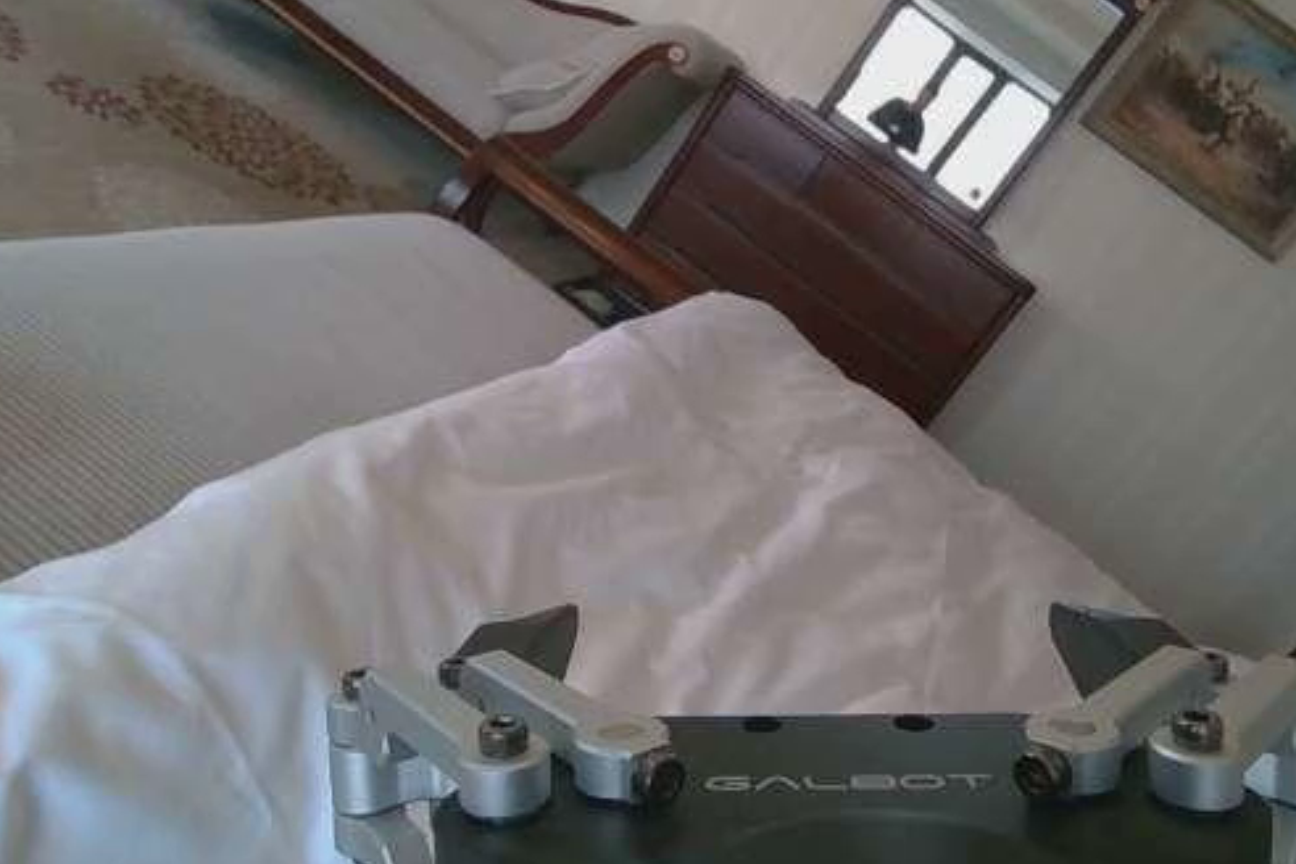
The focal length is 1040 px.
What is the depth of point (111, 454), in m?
0.802
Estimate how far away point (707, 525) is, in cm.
93.2
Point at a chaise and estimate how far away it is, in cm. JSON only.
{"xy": [488, 59], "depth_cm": 351.4}
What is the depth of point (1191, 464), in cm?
365.7
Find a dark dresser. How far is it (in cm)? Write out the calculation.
Position in the image: (770, 204)
Endpoints: (684, 147), (989, 344)
Apparent size = sqrt((989 - 684)^2 + (344 - 147)^2) = 363 px
Actual size: about 113.5 cm
Distance from the camera = focal length * actual size / apparent size = 1040 * 113.5 / 363 = 325.2 cm
